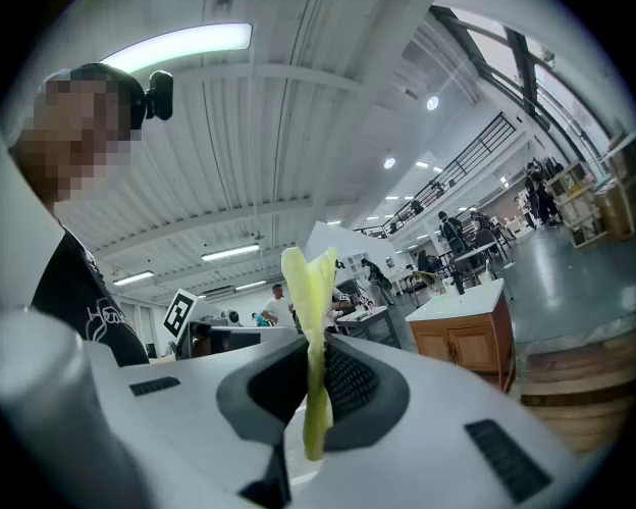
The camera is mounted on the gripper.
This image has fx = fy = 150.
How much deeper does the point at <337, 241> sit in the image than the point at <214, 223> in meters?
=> 2.76m
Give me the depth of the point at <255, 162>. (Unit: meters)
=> 1.71m
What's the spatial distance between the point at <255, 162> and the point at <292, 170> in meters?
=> 0.55m
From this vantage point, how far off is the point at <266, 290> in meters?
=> 5.22m
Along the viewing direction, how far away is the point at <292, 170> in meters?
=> 2.07m
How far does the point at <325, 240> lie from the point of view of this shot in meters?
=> 4.77m
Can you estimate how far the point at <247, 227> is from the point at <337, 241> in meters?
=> 2.89m
